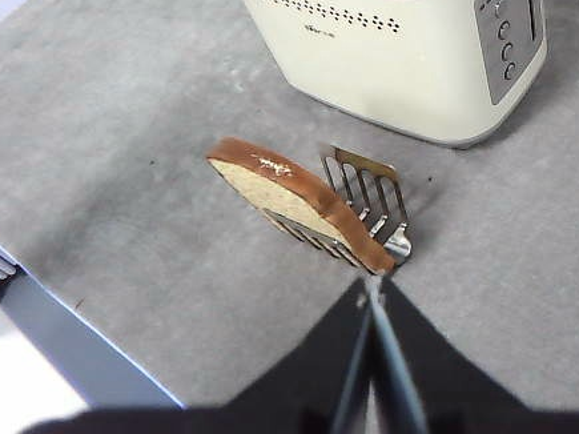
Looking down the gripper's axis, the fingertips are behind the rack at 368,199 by 14.2 inches.
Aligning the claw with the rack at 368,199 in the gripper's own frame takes 0.2 inches to the left and 5.1 inches down.
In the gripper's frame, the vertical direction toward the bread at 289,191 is down.
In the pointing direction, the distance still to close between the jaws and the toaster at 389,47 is 13.2 inches.
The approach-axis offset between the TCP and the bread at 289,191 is 9.1 inches.
